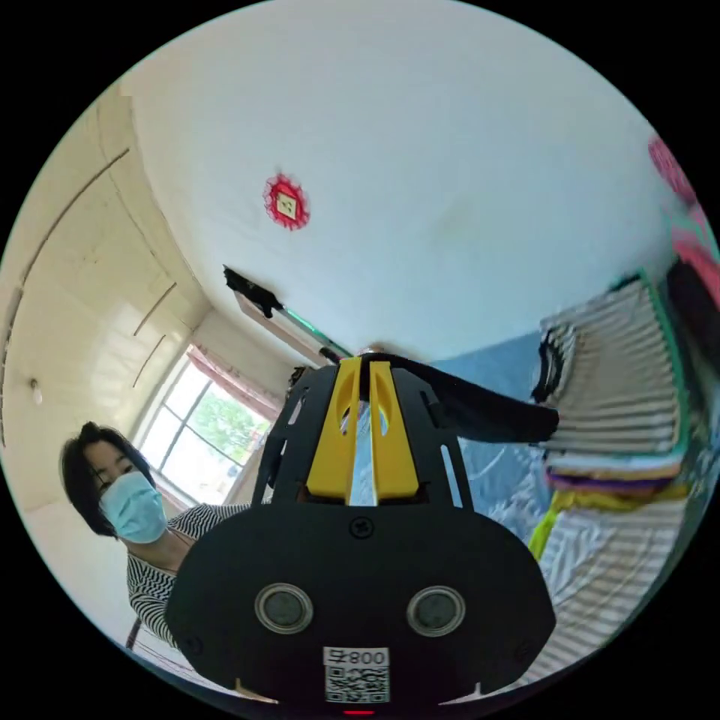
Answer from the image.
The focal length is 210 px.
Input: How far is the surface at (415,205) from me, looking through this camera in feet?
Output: Maybe 1.9 ft.
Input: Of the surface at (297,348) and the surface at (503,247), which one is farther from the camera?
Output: That's the surface at (297,348).
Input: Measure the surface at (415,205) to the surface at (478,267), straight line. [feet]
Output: About 1.0 ft, straight-line.
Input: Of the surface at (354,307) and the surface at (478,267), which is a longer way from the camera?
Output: That's the surface at (354,307).
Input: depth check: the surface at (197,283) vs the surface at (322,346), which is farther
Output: Probably the surface at (197,283).
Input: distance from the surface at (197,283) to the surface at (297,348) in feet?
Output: Around 7.1 ft, point to point.
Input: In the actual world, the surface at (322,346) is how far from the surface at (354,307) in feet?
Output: About 2.7 ft apart.
